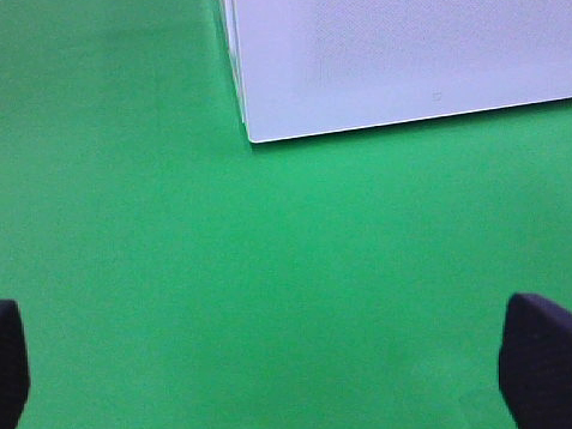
please estimate depth for the spot at 10,314
(A) 217 mm
(B) 419 mm
(C) 808 mm
(D) 112 mm
-> D
From the camera's point of view, how much farther is the spot at 12,68 than the spot at 369,191?
(A) 148 mm
(B) 74 mm
(C) 600 mm
(D) 298 mm
-> A
depth of the spot at 355,149
(A) 1006 mm
(B) 548 mm
-> B
how far apart the spot at 12,68 and the spot at 369,191
(A) 436 mm
(B) 239 mm
-> A
How far is the spot at 432,336 from where the picture was taken?
(A) 420 mm
(B) 240 mm
(C) 137 mm
(D) 78 mm
-> A
